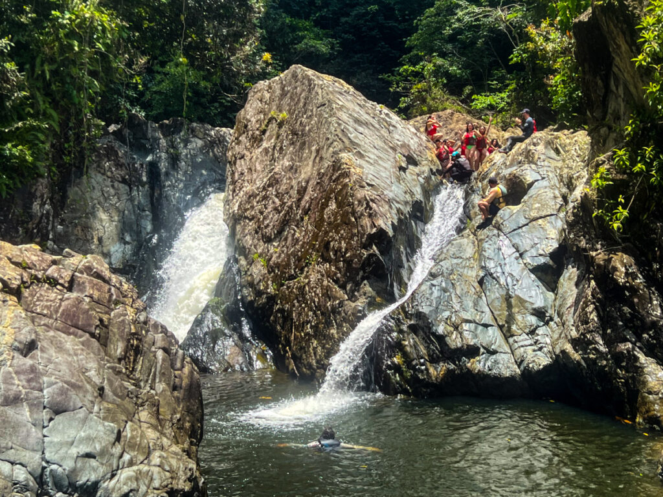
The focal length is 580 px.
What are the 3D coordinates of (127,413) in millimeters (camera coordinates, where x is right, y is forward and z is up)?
(-2153, 6133, -1737)

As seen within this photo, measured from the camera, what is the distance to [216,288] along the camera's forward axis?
17.3 m

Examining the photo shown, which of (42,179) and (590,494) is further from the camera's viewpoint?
(42,179)

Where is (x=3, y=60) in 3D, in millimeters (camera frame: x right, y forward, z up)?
(-7652, 13578, 4388)

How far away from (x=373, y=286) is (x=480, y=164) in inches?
307

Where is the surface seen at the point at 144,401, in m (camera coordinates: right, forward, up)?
(-2.10, 6.53, -1.72)

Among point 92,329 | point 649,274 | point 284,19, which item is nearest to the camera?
point 92,329

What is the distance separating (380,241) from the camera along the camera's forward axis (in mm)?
13016

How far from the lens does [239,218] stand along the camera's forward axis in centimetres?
1717

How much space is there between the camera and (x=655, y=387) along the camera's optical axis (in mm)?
8938

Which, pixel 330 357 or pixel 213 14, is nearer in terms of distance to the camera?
pixel 330 357

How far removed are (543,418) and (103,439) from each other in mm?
7104

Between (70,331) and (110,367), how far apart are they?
1.90 feet

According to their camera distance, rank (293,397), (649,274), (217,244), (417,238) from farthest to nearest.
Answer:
(217,244) > (417,238) > (293,397) > (649,274)

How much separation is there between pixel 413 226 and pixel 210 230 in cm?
840

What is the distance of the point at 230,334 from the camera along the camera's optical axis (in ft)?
50.7

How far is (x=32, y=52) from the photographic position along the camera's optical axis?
14734 millimetres

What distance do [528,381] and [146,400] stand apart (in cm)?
723

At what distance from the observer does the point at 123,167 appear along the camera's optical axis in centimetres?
2022

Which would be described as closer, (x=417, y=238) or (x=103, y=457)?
(x=103, y=457)

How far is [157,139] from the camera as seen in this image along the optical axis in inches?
865

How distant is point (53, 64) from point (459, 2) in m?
18.1

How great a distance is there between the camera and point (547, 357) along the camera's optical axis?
10.8 m
